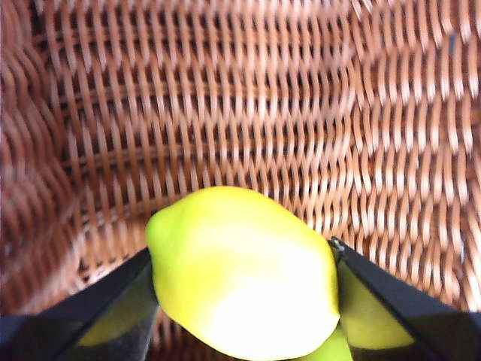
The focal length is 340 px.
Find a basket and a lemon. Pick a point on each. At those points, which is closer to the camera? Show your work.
Basket: at (336, 108), depth: about 16.5 cm
Lemon: at (246, 277), depth: about 10.3 cm
Compare the depths: 10.3 < 16.5
Closer to the camera: lemon
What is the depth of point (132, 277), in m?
0.10
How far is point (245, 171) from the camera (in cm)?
15.8
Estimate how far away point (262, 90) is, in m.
0.15
